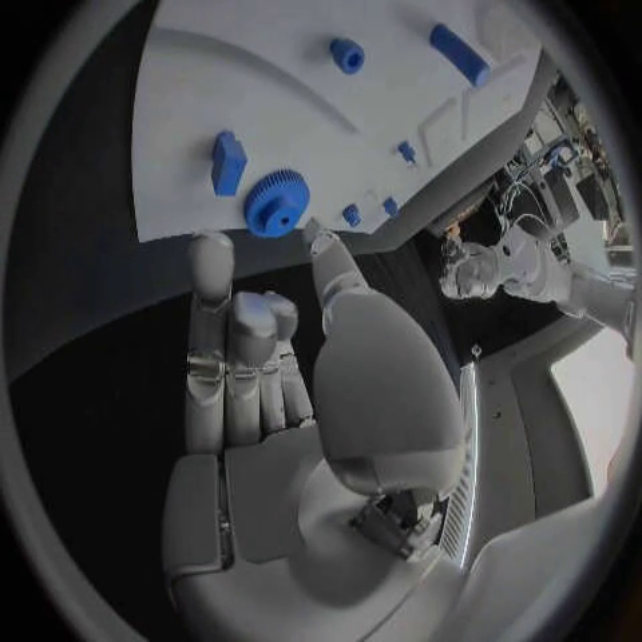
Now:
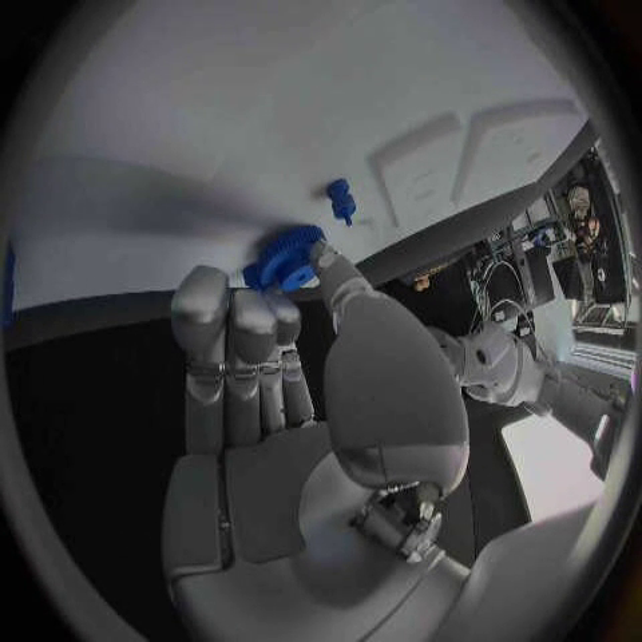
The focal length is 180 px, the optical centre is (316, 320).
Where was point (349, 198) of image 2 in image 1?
[412, 149]
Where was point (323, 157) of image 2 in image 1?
[400, 130]
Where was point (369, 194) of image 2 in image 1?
[417, 146]
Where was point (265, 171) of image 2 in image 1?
[378, 138]
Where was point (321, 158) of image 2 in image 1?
[400, 131]
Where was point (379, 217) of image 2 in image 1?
[421, 161]
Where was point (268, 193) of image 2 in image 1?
[375, 150]
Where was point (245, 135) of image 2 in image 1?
[377, 122]
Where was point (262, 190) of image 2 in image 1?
[374, 148]
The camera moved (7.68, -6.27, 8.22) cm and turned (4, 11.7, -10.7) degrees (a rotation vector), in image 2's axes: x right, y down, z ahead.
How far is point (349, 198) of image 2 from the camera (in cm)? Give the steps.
Same point in image 1: (412, 149)
Lens distortion: too large to triangulate
Depth ≈ 9.0 cm
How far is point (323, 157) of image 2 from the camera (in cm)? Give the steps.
Same point in image 1: (400, 130)
Lens distortion: too large to triangulate
Depth ≈ 7.2 cm
